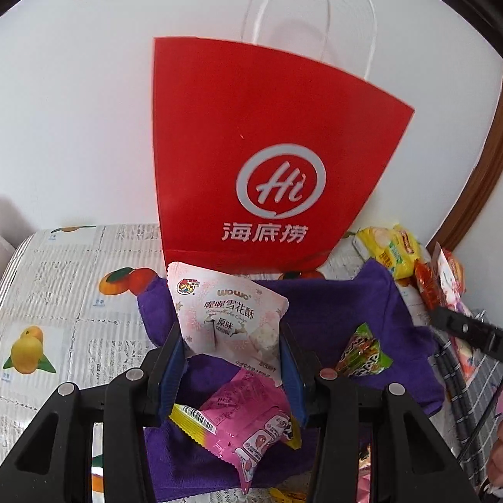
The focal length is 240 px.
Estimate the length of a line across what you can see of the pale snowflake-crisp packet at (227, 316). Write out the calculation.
Real size ≈ 4.0 cm
Edges: (214, 356), (240, 277)
Apparent size = √((240 - 214)² + (356 - 277)²) = 83 px
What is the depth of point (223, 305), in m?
0.106
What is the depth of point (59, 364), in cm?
19.9
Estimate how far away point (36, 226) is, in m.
0.326
